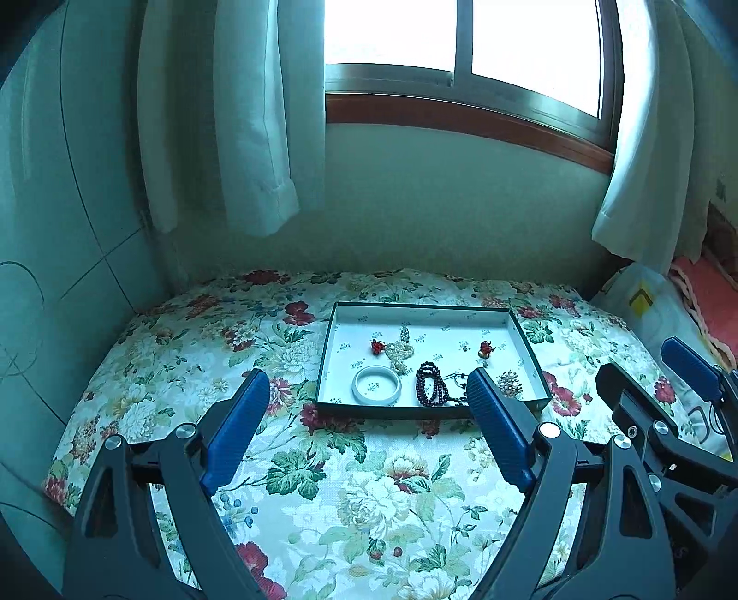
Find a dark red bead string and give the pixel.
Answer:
[431, 386]

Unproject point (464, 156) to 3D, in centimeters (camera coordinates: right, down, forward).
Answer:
(22.4, -32.9, 57.8)

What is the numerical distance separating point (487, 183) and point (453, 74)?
0.31 m

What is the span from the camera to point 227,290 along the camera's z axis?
0.60 metres

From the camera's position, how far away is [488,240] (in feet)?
2.27

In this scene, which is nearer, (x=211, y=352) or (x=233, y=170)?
(x=233, y=170)

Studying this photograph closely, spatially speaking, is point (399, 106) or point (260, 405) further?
point (399, 106)

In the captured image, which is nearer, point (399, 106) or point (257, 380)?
point (257, 380)

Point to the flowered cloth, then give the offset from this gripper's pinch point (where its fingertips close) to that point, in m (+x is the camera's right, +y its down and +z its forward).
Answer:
(351, 485), offset (-0.020, 0.178, 0.142)

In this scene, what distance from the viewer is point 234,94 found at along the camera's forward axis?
1.065 feet

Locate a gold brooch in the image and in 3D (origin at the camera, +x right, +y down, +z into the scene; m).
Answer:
(510, 383), at (0.212, 0.128, 0.373)

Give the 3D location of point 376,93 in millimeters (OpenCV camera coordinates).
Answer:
(19, -493, 556)

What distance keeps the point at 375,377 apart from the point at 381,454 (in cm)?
12.3

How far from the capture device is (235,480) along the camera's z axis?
25.9 cm

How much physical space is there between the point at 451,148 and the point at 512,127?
170mm

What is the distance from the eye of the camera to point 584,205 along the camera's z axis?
61.9 centimetres

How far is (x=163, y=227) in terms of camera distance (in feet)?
1.67

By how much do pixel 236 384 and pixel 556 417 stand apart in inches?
19.22

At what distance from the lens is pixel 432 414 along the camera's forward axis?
13.30 inches

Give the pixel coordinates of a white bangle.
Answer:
(376, 384)

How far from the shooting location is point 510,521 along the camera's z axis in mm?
219

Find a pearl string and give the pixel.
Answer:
(400,353)
